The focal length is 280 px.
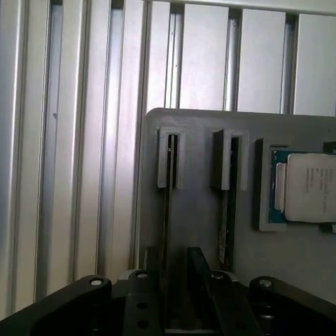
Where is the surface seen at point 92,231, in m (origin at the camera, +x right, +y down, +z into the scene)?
(-0.051, 0.043, 0.182)

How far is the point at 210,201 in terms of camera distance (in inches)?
7.10

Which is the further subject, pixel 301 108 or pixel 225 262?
pixel 301 108

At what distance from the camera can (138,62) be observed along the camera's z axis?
185 millimetres

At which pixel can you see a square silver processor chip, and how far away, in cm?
[312,186], 17.3 cm

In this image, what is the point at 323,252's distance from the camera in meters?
0.188

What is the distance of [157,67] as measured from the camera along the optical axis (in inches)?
7.32

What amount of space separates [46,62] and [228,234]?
0.528 ft

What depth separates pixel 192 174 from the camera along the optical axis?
0.179 meters

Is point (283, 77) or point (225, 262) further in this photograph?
point (283, 77)

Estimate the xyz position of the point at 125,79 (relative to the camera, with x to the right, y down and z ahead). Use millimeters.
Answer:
(-29, -59, 184)

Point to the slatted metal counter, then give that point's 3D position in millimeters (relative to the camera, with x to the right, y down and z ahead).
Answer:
[69, 140], at (-66, -18, 180)

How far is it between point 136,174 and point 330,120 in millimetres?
134

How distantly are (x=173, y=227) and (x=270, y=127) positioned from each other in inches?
3.59

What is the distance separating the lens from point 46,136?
180 mm

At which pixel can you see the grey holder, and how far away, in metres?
[199, 209], 0.180 metres

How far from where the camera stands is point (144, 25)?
0.608 ft

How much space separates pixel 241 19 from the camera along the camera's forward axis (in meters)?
0.192

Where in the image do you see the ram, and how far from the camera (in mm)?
(171,168), 154 mm

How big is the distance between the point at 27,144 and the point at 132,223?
0.287 ft
